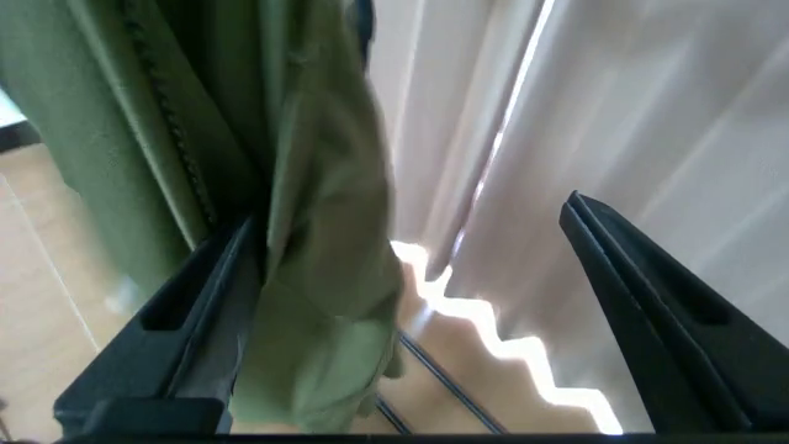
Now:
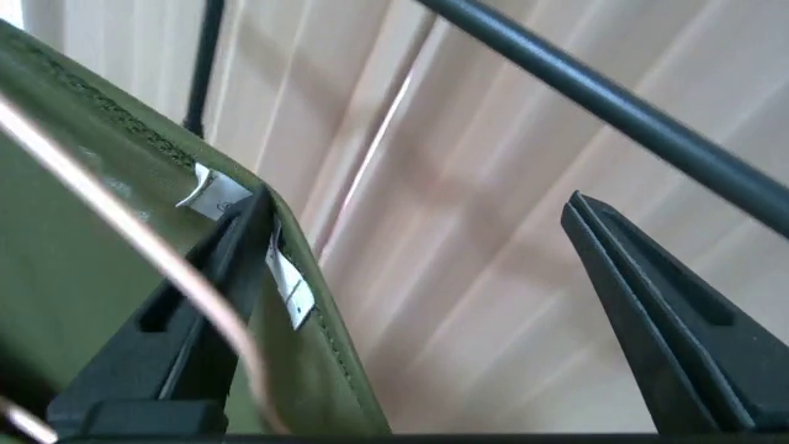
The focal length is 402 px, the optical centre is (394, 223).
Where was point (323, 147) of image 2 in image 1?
[484, 26]
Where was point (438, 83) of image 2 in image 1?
out of view
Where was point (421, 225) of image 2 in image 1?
[619, 87]
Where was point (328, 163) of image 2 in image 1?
[492, 43]
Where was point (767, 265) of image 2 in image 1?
out of view
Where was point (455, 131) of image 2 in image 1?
out of view
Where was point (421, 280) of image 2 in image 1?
[622, 157]
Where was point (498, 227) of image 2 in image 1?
[743, 58]
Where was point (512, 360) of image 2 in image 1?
[762, 236]
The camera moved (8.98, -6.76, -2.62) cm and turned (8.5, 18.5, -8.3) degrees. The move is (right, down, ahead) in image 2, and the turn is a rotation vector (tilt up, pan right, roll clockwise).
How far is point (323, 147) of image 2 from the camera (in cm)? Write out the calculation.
In image 1: (484, 26)
Lens distortion: small
With the camera's turn undone = (484, 26) rotated by (-8.5, -18.5, 8.3) degrees = (373, 104)
Parallax in x = 373 − 323 = 50 px
Pixels from centre = 373 − 394 = -21 px
Depth = (focal length × move right − pixels from centre × move ahead) / parallax = (402 × 8.98 − (-21) × (-2.62)) / 50 = (3609.96 − 55.02) / 50 = 3554.94 / 50 = 71.1 cm
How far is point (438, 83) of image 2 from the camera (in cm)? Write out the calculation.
In image 1: out of view, so can't triangulate
Depth ≈ 56.2 cm
